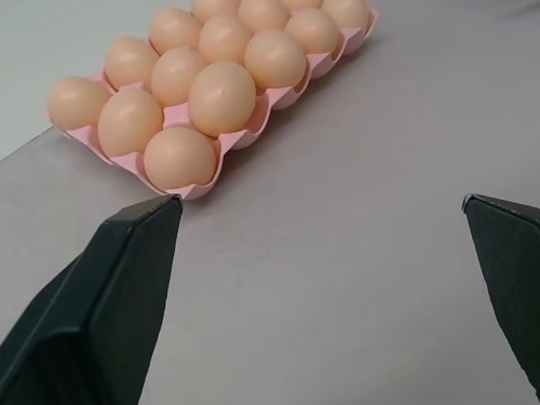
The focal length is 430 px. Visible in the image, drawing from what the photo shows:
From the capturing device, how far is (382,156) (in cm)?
27.3

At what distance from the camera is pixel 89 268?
67mm

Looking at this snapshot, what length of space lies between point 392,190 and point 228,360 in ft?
0.439

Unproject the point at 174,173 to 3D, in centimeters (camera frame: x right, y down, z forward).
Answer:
(-5.3, -1.6, 23.9)

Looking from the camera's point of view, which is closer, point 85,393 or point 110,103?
point 85,393

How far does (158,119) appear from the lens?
0.273m

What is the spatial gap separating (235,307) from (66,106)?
0.581 ft

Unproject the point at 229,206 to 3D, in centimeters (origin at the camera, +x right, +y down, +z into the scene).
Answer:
(-2.5, 0.3, 26.3)

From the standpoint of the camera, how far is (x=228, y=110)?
0.256 m

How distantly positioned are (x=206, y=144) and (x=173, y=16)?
13.8cm

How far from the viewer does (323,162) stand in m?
0.276

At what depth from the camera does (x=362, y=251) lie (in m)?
0.228

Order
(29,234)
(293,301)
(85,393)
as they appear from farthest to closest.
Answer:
(29,234), (293,301), (85,393)

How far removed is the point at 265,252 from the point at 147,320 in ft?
0.522

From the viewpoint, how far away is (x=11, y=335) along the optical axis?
61 millimetres

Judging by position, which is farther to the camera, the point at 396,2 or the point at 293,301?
the point at 396,2

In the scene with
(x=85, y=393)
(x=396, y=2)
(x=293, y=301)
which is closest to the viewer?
(x=85, y=393)

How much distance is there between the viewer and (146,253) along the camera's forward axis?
0.079 metres

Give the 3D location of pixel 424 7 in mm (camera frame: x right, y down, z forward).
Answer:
(142, -180, 379)

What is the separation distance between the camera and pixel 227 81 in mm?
260

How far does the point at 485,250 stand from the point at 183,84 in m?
0.232

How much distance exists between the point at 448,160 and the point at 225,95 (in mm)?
145

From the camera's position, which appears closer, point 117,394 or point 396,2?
point 117,394
